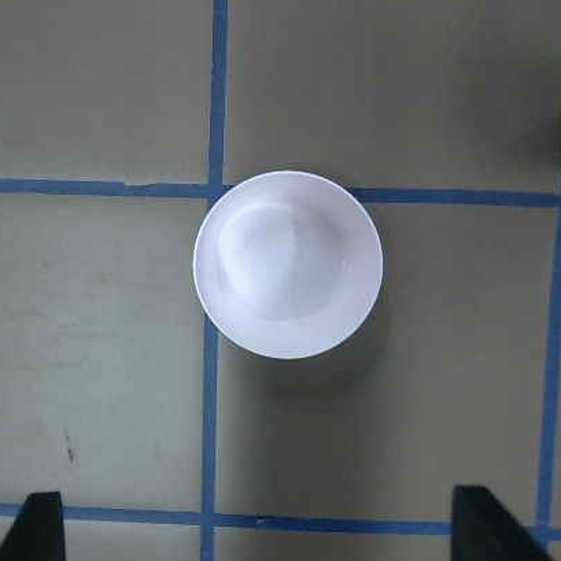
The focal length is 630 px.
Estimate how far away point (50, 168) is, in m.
0.45
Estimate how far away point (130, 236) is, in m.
0.45
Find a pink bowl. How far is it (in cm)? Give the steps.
Pixel: (287, 262)
Edges: (197, 240), (381, 290)
Span in pixels = sqrt((381 - 197)^2 + (290 - 240)^2) = 191 px
True span ≈ 12.7 cm
Distance = focal length * true span / span in pixels = 630 * 12.7 / 191 = 41.9 cm
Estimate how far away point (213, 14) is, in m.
0.44
